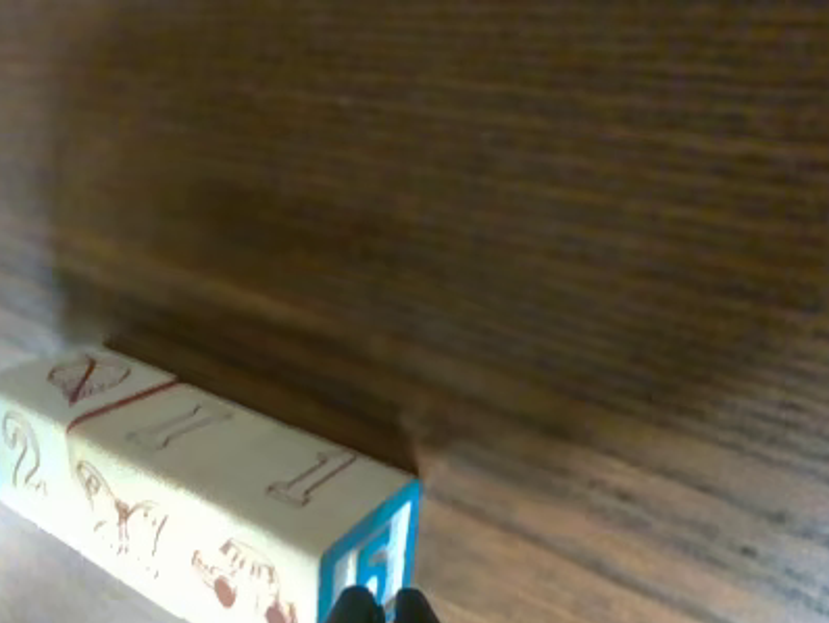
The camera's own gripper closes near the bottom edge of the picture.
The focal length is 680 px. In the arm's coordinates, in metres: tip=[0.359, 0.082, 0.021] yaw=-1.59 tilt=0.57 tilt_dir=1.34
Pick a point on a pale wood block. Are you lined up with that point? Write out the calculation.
Pale wood block: at (230, 511)
Going straight down, the gripper lands at: (472, 523)
Gap right in the image ~ -0.028 m
Gap up in the image ~ 0.007 m
Image right, in the arm's axes = (cos(yaw), sin(yaw)) = (cos(-1.59), sin(-1.59)) = (-0.019, -1.000)
Image up, in the arm's axes = (-sin(yaw), cos(yaw)) = (1.000, -0.019)
Move = gap right * image right + gap up * image up = -0.028 * (-0.019, -1.000) + 0.007 * (1.000, -0.019) = (0.008, 0.028) m
Goal = tip + move = (0.359, 0.082) + (0.008, 0.028) = (0.367, 0.110) m
Distance to move = sqrt(0.008**2 + 0.028**2) = 0.029 m
Lined up (within 0.02 m)? 0.029 >= 0.02, so no
